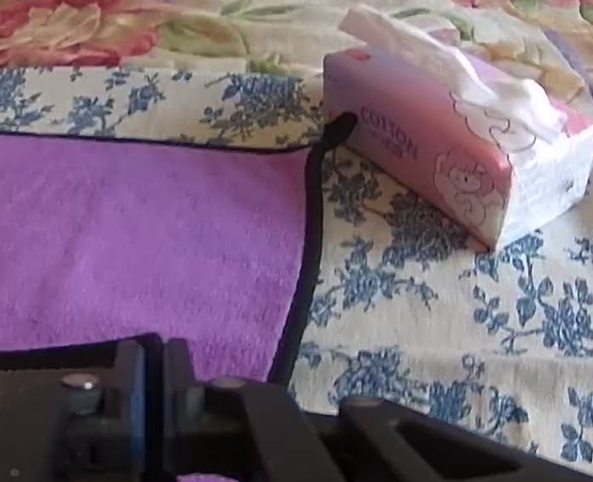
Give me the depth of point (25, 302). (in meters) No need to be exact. 0.28 meters from the camera.
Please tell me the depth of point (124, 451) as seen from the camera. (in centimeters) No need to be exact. About 9 centimeters from the camera.
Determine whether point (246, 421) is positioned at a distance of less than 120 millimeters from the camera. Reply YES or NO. YES
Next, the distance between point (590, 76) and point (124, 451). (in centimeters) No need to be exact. Around 59 centimeters.
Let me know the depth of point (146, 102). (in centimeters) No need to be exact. It's 45 centimeters away.
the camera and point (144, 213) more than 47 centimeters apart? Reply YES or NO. NO
